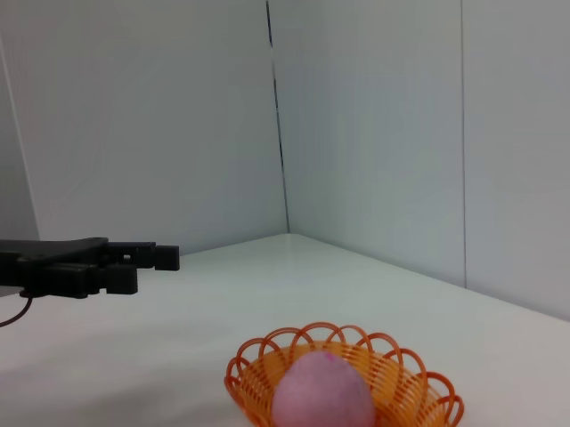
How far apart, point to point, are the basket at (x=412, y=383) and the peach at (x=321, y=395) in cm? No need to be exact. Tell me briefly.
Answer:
Somewhere around 8 cm.
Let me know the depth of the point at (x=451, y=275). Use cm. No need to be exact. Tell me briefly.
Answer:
About 63 cm from the camera.
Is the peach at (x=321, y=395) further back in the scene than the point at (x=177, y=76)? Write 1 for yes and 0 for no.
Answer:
0
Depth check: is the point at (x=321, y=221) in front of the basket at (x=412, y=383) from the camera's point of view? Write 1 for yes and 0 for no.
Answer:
0
